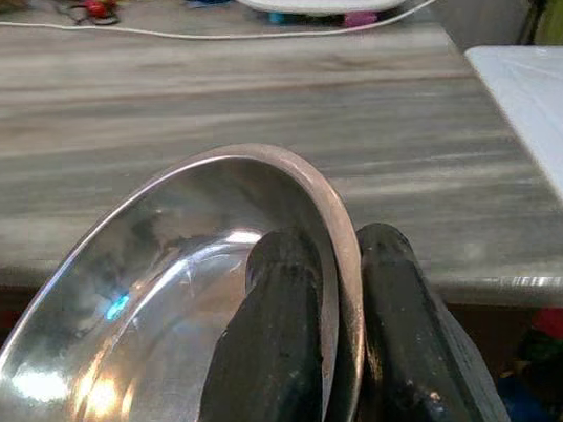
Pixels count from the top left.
how far is the spot at pixel x=531, y=106 from the steel bowl seen at x=159, y=332 in real life
Use centimetres. Answer in JSON.
Answer: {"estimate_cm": 30.8}
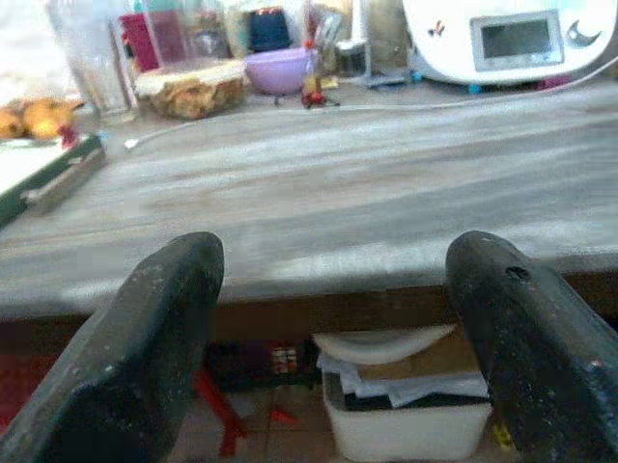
how far is the spot at pixel x=229, y=177 from the white bin seen at x=406, y=415 in real life
Use centimetres. Answer in JSON.
Answer: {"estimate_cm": 53.1}
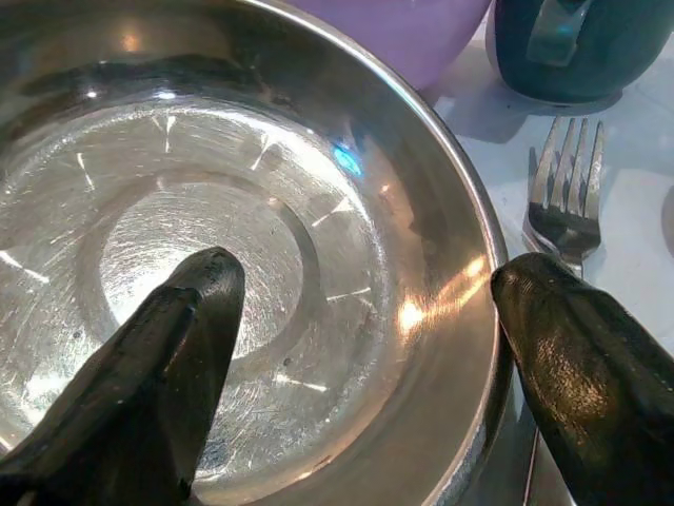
how far is the bowl seen at x=316, y=190 from the fork seen at x=563, y=195 in real life
Use centimetres. Answer in JSON.
Answer: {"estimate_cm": 8.5}
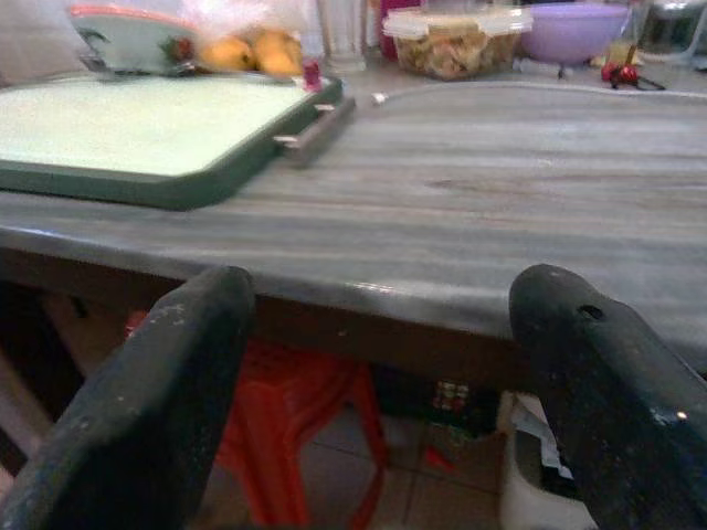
how far is the spot at pixel x=683, y=256 from the spot at pixel x=44, y=223 in real life
Use centimetres. Answer in JSON.
Answer: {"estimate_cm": 34.1}
